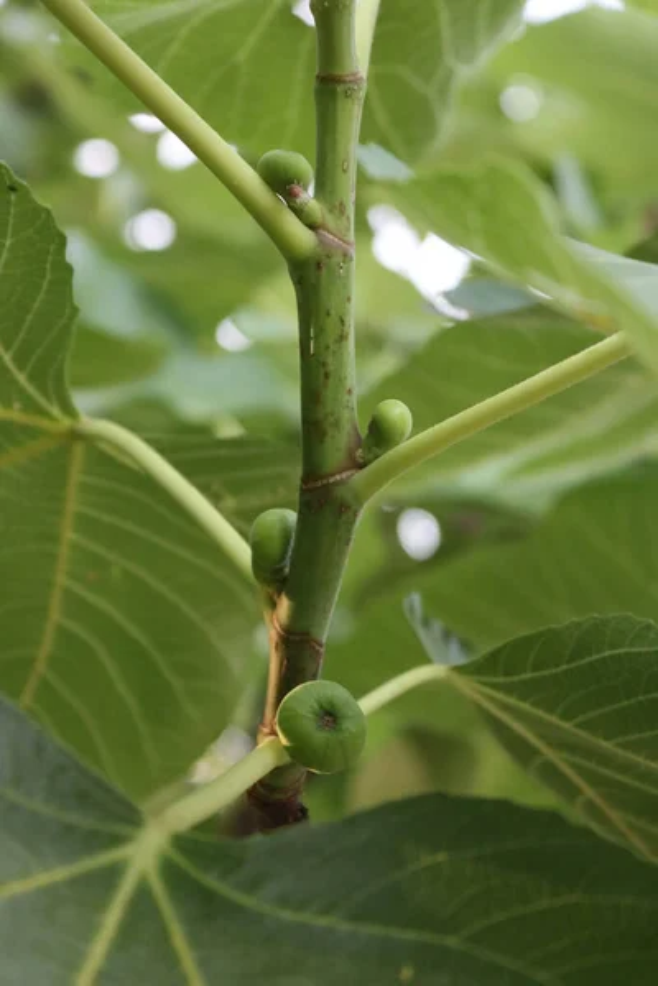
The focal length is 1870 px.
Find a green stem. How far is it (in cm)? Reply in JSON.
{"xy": [487, 414], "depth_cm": 40.5}
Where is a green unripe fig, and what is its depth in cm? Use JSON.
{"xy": [321, 727], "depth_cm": 39.7}
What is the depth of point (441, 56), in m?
0.538
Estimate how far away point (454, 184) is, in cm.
35.0
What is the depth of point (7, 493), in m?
0.524
